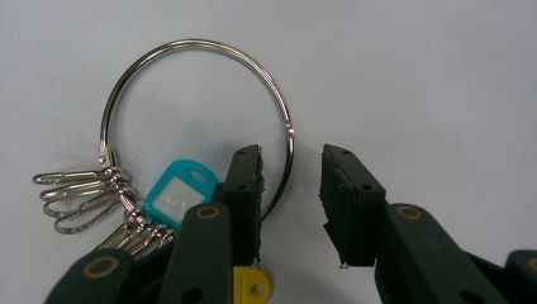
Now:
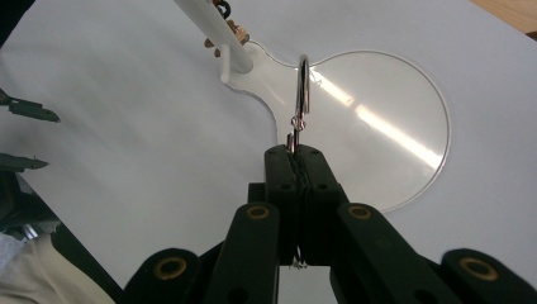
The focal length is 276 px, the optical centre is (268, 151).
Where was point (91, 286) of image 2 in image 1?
out of view
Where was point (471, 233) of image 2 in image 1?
out of view
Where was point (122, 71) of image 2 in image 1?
out of view
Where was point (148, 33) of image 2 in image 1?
out of view
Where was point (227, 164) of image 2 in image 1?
out of view
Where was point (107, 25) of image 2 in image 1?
out of view
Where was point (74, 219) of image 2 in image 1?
out of view
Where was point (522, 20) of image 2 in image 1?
out of view
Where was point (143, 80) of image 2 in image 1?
out of view
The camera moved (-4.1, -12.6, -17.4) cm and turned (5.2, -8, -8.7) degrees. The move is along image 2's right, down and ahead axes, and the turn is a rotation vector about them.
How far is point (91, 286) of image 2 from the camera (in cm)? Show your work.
In image 1: out of view, so can't triangulate
Depth: about 43.0 cm
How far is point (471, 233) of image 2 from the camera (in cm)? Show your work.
In image 1: out of view, so can't triangulate
Depth: about 26.6 cm
